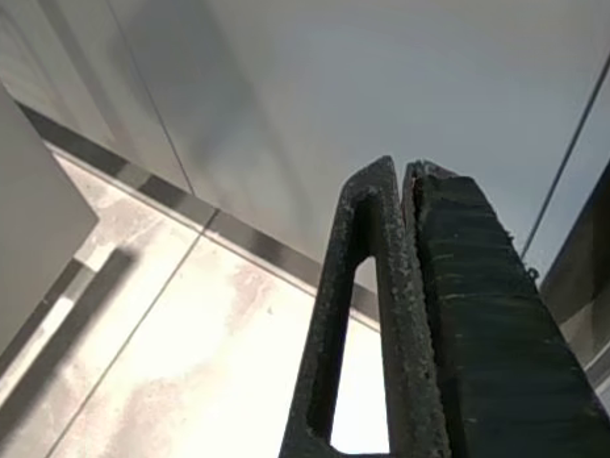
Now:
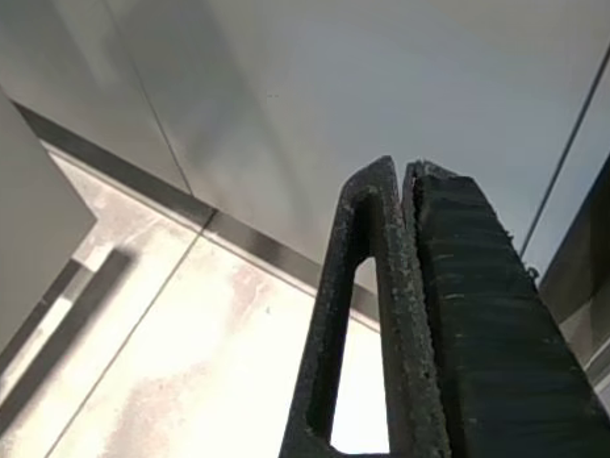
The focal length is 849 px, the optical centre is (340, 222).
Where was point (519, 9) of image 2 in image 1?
[522, 12]
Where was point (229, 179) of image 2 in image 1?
[231, 180]
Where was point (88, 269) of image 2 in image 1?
[90, 269]
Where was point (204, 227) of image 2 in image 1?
[206, 227]
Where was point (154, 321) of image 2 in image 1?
[155, 321]
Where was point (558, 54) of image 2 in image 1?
[560, 57]
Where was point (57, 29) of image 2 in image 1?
[60, 29]
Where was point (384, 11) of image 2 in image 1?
[387, 13]
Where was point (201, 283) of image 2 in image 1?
[203, 283]
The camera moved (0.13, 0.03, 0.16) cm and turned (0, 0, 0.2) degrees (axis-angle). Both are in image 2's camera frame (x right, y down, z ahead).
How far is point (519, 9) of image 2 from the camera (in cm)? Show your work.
In image 1: (522, 12)
Lens distortion: small
With the camera's turn undone = (522, 12) rotated by (0, 0, -0.2) degrees = (521, 11)
Parallax in x = 521 - 519 = 2 px, too small to triangulate
Estimated depth ~ 37.1 cm
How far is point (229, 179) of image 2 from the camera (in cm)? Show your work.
In image 1: (231, 180)
Lens distortion: small
With the camera's turn undone = (231, 180) rotated by (0, 0, -0.2) degrees = (231, 180)
Parallax in x = 231 - 229 = 2 px, too small to triangulate
Estimated depth ~ 73.9 cm
